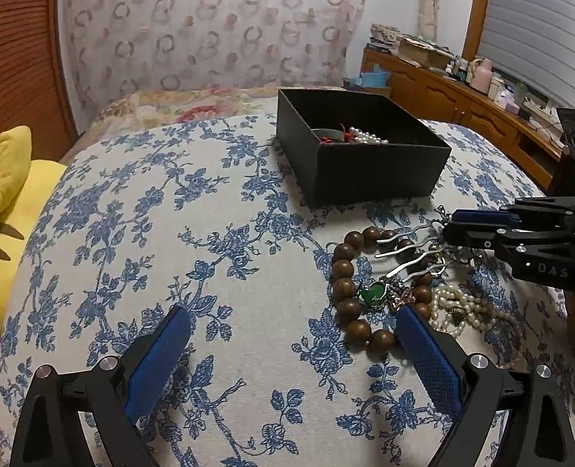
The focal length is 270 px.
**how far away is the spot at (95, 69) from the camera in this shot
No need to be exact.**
approx. 51in

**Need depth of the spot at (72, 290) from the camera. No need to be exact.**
approx. 5in

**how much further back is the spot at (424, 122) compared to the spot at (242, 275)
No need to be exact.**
approx. 9in

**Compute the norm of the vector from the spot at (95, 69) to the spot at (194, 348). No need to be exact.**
approx. 88in

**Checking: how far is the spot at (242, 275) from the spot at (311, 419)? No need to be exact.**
approx. 4in

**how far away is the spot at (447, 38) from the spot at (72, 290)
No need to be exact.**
approx. 96in

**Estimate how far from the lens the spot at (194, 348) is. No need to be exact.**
approx. 5in

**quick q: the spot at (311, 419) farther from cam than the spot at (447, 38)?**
no

